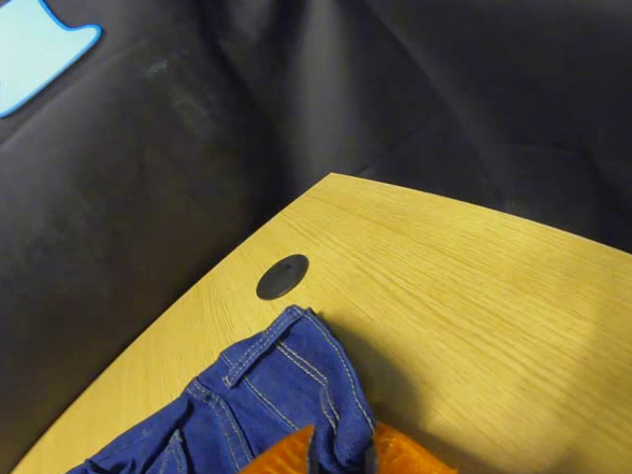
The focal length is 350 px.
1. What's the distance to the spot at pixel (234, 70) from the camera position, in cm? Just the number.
39.4
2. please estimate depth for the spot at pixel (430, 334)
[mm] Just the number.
166
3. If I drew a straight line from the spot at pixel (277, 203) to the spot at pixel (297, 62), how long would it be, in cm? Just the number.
23.7
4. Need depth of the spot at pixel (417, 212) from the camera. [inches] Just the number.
10.5
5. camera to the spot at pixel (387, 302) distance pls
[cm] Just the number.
20.4
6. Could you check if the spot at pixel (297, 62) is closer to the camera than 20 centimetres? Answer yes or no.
no
